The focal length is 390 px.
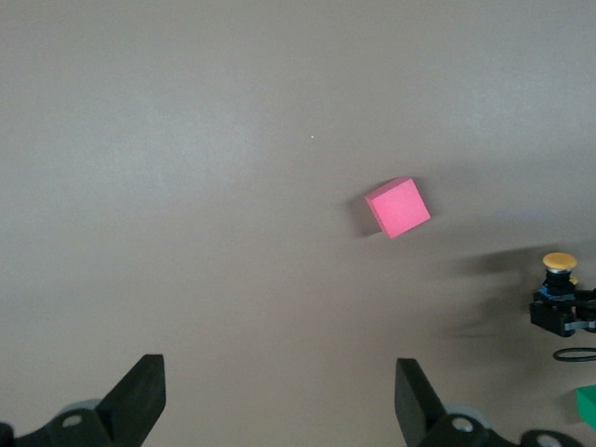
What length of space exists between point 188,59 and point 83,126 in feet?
0.588

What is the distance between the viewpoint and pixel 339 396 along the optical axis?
0.622 metres

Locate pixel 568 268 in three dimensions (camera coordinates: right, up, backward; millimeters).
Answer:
(356, -59, -507)

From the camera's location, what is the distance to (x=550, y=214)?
1.860 ft

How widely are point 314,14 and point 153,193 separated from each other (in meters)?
0.337

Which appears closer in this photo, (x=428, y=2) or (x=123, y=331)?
(x=428, y=2)

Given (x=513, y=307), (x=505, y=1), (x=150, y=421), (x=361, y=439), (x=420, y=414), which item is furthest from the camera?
(x=361, y=439)

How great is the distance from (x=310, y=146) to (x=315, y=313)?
25.2cm

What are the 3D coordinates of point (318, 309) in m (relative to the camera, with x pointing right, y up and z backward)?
(0.032, -0.132, -0.601)

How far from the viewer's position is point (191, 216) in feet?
1.915

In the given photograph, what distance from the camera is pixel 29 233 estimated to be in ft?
1.954

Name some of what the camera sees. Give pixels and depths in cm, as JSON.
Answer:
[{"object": "button", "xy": [557, 263], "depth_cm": 51.1}, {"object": "red cube", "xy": [398, 208], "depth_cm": 51.7}]

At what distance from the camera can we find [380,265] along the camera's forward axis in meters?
0.586

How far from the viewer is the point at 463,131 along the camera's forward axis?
21.73 inches

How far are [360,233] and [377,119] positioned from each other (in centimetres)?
16.5

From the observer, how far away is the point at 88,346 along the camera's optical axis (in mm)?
623

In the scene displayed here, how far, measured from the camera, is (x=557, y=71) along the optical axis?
0.535m

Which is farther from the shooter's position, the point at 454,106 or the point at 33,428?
the point at 33,428
